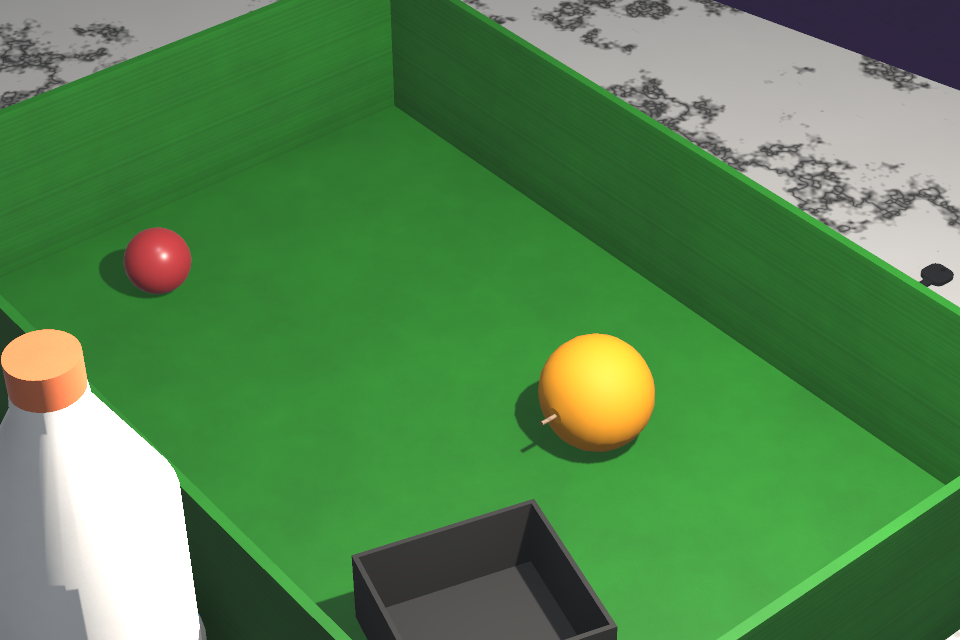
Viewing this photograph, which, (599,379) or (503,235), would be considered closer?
(599,379)

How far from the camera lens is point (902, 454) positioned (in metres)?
1.139

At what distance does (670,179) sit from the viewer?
3.958 ft

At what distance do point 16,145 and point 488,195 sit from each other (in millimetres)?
319

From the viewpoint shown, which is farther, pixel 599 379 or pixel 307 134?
pixel 307 134

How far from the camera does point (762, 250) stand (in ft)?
3.818

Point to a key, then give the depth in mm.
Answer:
(936, 275), 1272 mm

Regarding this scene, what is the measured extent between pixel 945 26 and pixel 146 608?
2.576 m

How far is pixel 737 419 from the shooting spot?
3.821ft

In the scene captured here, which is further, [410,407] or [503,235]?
[503,235]

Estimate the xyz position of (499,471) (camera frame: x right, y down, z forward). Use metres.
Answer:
(0.011, 0.087, 1.131)

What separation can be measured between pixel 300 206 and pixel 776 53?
15.81 inches

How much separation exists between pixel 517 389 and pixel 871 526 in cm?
22.9

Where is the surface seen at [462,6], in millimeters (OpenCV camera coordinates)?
(-12, -210, 1313)

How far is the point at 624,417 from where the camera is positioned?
1104mm

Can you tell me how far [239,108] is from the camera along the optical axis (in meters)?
1.337

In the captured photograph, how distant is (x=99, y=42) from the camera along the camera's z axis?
151.1 cm

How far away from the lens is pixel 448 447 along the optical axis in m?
1.147
